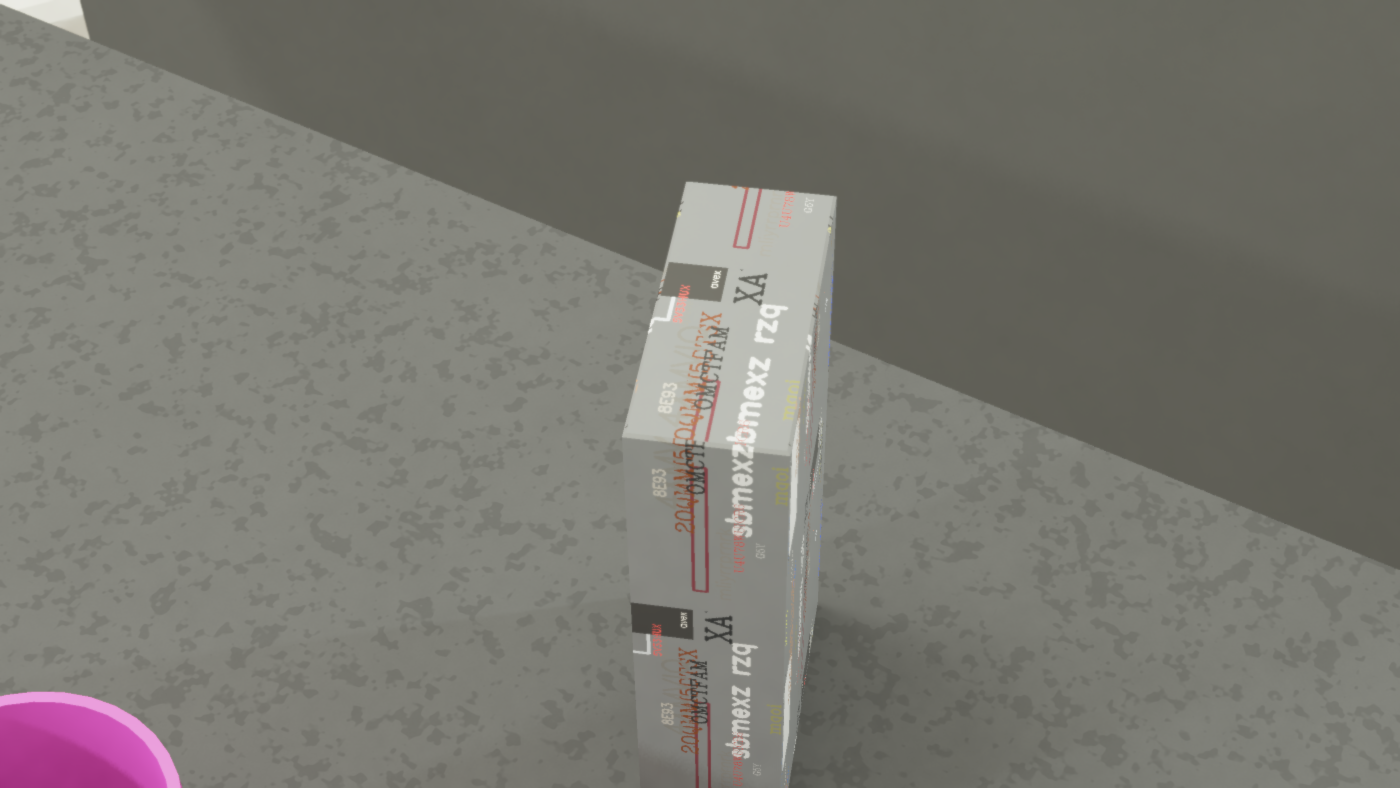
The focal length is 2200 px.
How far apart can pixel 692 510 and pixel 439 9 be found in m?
0.695

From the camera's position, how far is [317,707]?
2.142 ft

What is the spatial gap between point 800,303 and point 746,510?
0.176 ft

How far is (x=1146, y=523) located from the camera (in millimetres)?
699

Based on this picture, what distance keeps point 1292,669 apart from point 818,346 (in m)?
0.206

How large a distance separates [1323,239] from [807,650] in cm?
40.6

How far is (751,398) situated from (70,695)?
18.6cm

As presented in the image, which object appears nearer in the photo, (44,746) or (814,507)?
(44,746)

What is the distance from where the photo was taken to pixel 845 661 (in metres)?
0.663

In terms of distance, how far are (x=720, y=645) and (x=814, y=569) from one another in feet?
0.309

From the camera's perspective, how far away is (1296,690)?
0.654m

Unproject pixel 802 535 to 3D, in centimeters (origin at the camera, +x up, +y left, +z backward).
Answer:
(-3.7, -2.7, -57.0)

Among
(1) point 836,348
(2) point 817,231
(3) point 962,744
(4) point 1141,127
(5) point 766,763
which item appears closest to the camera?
(2) point 817,231

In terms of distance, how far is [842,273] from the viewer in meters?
1.124

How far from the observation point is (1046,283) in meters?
1.052

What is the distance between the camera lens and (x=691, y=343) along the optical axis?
1.709ft

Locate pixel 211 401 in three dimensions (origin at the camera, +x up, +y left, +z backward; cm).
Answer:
(-0.3, 16.5, -74.0)

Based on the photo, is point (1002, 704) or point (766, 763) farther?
point (1002, 704)

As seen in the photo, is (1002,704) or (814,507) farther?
(1002,704)

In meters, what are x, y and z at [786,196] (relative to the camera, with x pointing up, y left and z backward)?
(0.050, -0.022, -0.557)

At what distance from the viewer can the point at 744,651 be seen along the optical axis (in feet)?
1.812

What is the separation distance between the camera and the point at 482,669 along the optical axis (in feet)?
2.172

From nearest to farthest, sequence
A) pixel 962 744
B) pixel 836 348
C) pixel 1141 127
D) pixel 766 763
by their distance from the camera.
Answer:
pixel 766 763, pixel 962 744, pixel 836 348, pixel 1141 127
